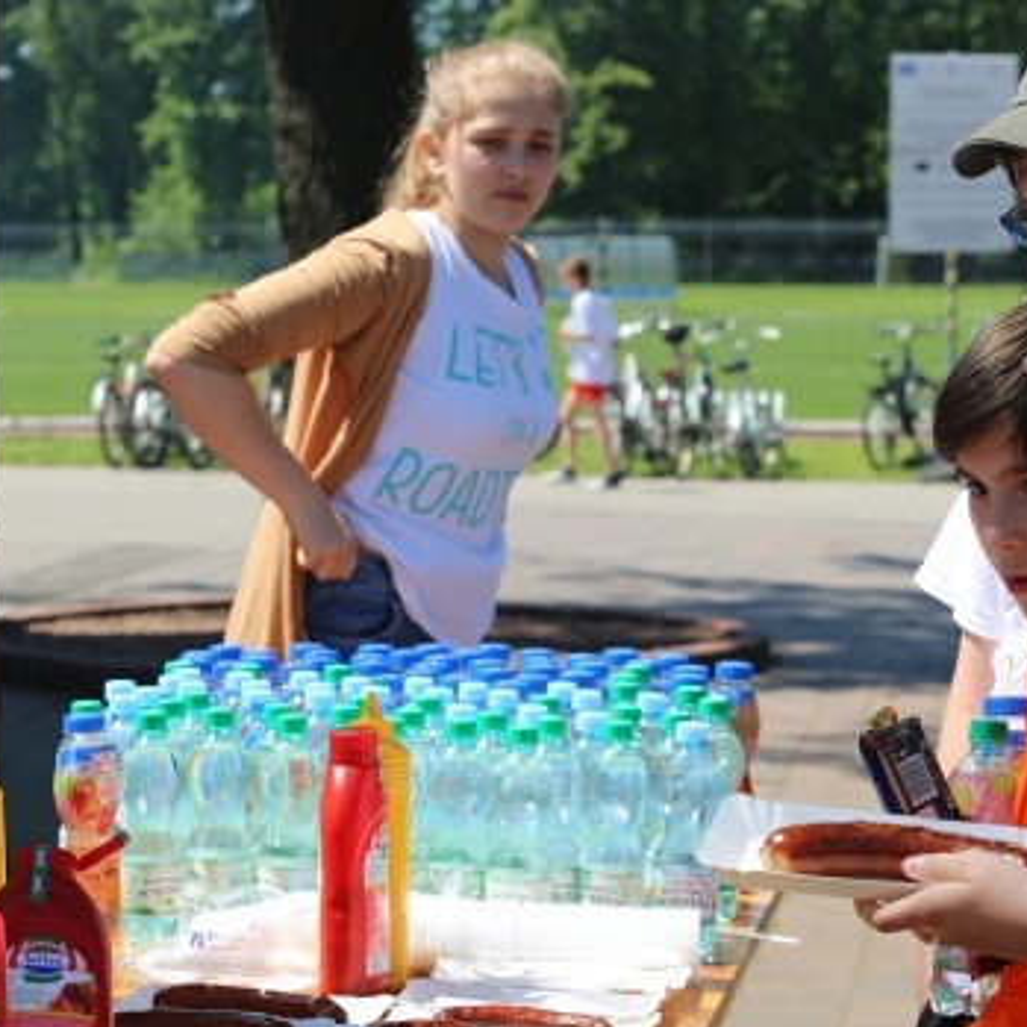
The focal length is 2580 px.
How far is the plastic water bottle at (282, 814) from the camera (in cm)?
409.8
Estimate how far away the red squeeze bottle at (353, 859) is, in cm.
360.5
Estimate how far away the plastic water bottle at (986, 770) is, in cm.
346.9
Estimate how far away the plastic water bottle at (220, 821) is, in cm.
414.5
